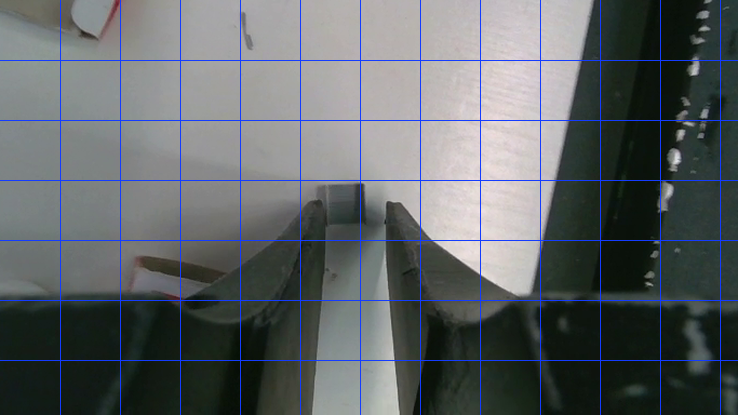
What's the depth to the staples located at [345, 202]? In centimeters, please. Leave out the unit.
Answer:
15.5
